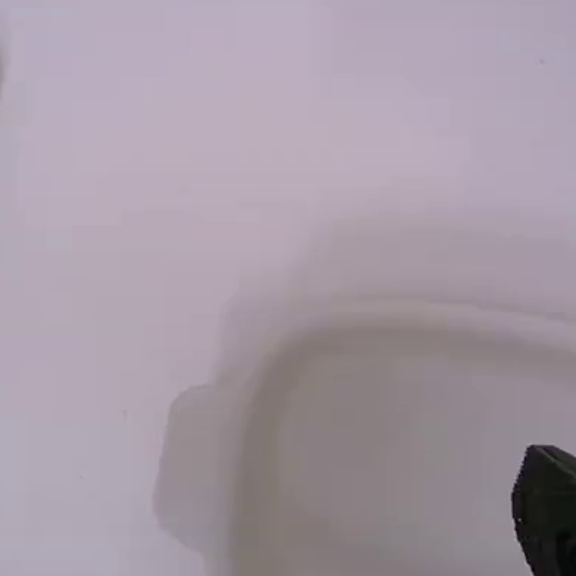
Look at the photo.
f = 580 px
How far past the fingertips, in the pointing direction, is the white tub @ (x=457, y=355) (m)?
0.139m

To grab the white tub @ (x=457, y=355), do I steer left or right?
right

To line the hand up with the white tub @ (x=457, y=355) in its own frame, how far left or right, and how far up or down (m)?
0.094m right, 0.069m down

